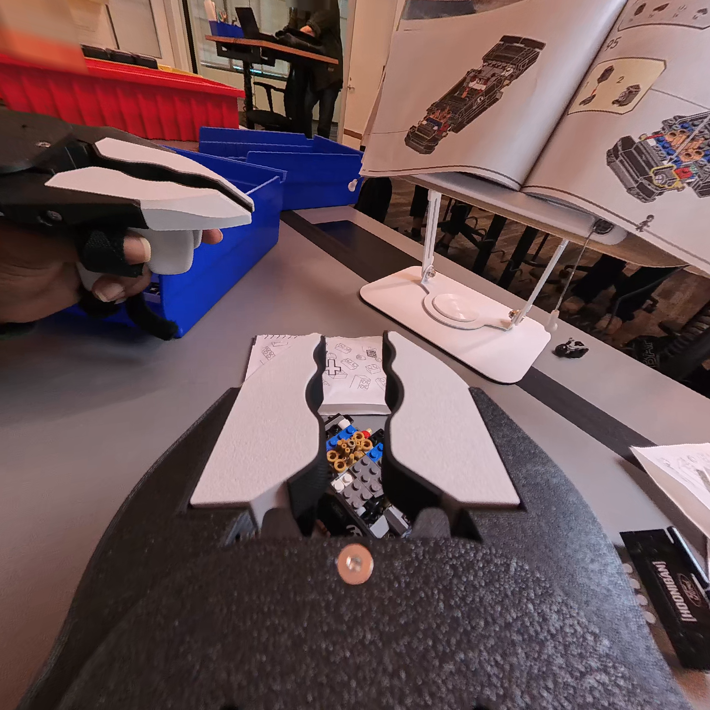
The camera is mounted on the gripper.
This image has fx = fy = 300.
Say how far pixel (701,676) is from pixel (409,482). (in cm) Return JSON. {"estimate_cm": 24.3}
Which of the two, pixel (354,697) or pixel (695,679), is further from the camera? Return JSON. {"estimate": "pixel (695,679)"}
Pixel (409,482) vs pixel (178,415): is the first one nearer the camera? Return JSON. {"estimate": true}
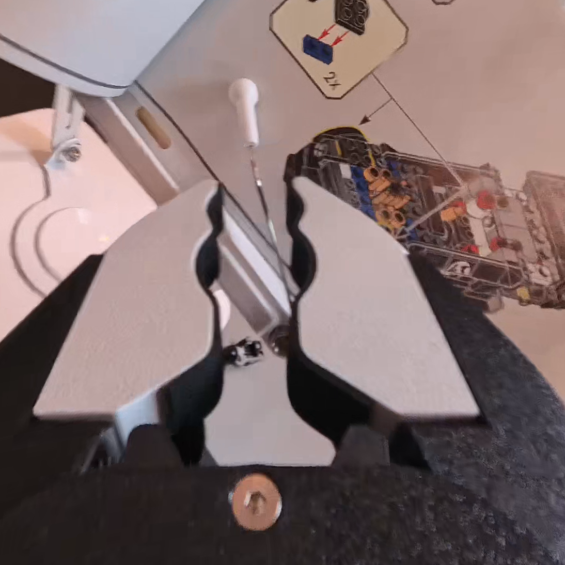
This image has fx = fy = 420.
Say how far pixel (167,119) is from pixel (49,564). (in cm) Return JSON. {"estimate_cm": 13.1}
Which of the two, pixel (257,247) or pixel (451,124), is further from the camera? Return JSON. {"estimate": "pixel (257,247)"}
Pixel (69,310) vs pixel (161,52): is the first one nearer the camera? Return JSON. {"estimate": true}
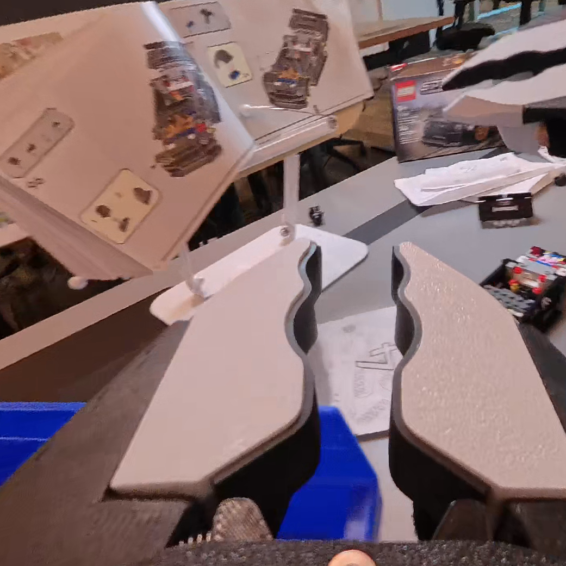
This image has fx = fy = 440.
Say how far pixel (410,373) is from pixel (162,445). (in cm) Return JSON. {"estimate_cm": 4.3}
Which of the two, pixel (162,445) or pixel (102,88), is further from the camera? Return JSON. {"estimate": "pixel (102,88)"}
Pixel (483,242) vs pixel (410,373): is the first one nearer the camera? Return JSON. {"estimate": false}
